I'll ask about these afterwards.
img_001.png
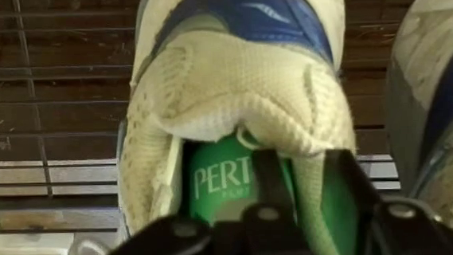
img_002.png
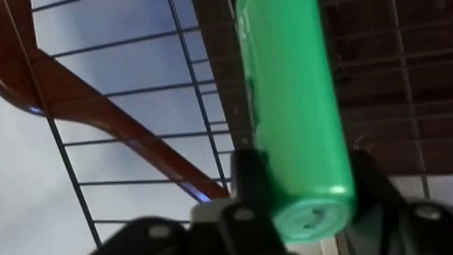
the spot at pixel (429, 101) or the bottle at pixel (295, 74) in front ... the bottle at pixel (295, 74)
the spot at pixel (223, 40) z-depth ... 67cm
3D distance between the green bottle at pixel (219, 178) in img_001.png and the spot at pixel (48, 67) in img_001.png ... 47cm
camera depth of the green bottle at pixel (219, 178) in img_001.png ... 18cm
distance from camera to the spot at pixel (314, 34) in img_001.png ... 21cm
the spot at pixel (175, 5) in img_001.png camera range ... 23cm
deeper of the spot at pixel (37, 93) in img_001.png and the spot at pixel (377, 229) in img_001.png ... the spot at pixel (37, 93) in img_001.png
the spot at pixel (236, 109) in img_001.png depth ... 17cm
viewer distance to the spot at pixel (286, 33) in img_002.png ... 17cm
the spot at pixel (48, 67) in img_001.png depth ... 61cm
